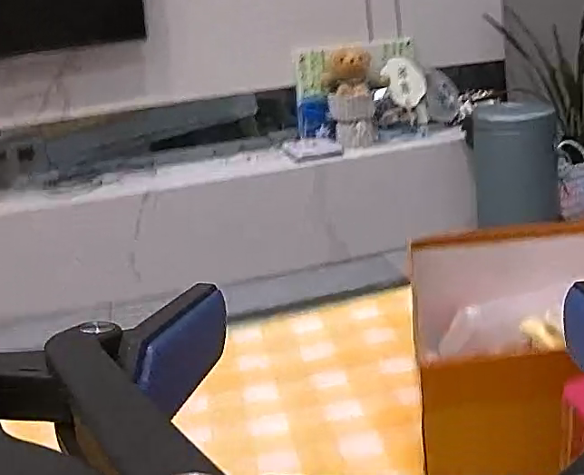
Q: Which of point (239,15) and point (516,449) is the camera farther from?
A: point (239,15)
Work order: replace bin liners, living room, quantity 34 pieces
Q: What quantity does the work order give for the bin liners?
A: 34 pieces
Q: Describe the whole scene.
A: The dark jaws of a gripper with blue pads reach in from the bottom and right edges, over a yellow and white checked surface holding an open orange box with a pale inside. Behind is a long pale unit with a teddy bear and other small items on top, and part of a black screen on the wall above. A grey bin and a leafy plant stand at the right.
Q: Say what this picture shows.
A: It shows a robot gripper over a yellow and white checked surface with an open orange box on it, in a room with a long low white unit behind.
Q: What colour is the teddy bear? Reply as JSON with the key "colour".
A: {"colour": "brown"}
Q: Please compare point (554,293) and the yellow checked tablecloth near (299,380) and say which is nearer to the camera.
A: point (554,293)
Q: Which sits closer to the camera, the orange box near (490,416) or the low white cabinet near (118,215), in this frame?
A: the orange box
